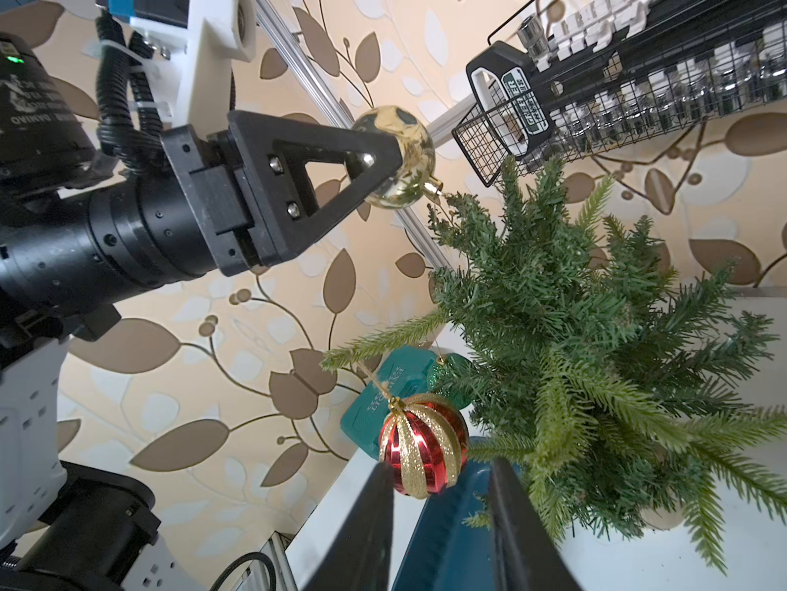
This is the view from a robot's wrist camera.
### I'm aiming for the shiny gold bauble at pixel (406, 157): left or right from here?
Left.

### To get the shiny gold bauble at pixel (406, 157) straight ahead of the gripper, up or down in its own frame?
Up.

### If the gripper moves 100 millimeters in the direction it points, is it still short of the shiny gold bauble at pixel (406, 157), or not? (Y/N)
Y.

